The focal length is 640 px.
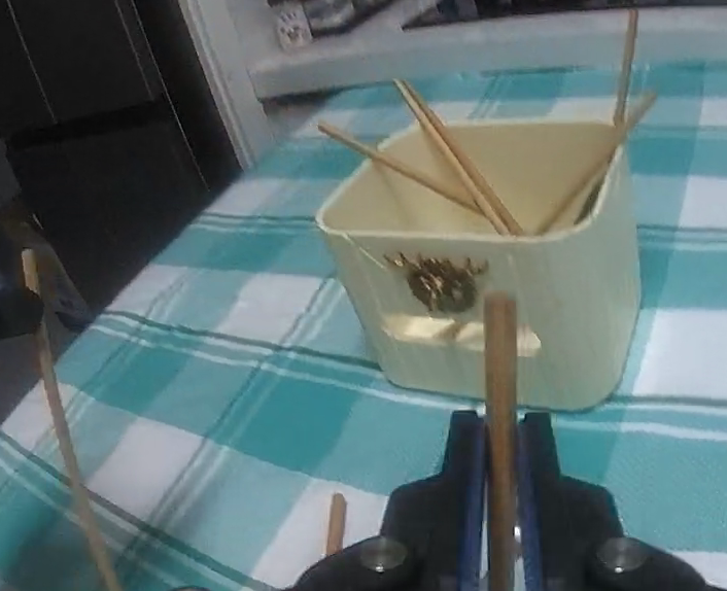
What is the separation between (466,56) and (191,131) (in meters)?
0.515

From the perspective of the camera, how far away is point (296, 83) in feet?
3.145

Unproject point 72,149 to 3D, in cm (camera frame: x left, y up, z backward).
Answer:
(68.2, 31.5, -132.1)

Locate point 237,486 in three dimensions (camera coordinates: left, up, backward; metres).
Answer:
(0.084, -0.121, -0.389)

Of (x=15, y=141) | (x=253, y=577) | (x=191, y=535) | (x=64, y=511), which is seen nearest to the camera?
(x=253, y=577)

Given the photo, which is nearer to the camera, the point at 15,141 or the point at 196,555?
the point at 196,555

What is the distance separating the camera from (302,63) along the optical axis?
3.058 ft

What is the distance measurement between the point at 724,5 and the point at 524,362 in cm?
62.7

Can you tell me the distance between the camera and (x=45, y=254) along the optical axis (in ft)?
6.270

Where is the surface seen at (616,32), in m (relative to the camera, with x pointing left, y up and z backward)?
(-0.293, 0.317, -0.666)

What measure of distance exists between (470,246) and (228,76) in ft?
2.581

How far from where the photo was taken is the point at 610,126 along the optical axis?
0.344 meters

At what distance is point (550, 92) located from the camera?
27.44 inches

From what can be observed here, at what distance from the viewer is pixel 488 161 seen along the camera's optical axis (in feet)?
1.323

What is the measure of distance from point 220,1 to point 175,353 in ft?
2.094

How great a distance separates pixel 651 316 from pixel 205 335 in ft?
1.172

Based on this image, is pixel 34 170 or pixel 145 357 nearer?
pixel 145 357

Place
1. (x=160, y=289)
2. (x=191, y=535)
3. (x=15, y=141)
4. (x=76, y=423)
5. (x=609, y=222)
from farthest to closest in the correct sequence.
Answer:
(x=15, y=141) > (x=160, y=289) > (x=76, y=423) > (x=191, y=535) > (x=609, y=222)

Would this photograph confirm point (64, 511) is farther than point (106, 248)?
No

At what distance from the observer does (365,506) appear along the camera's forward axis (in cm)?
34.5

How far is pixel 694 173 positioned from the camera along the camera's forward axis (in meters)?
0.486

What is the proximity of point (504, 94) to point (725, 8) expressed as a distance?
0.313m

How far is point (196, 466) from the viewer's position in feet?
1.354
